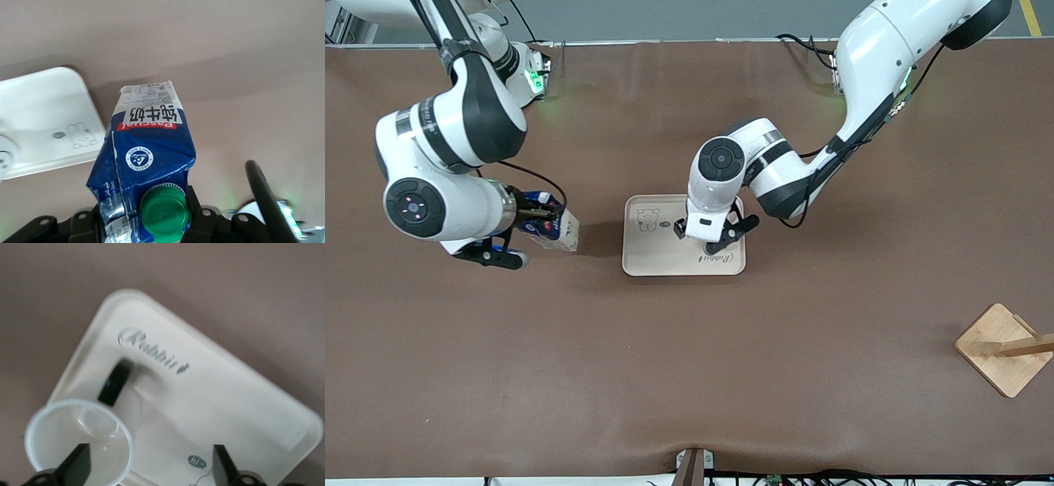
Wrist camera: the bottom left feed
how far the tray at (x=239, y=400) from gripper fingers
approximately 14.5 centimetres
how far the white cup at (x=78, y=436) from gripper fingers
approximately 13.2 centimetres
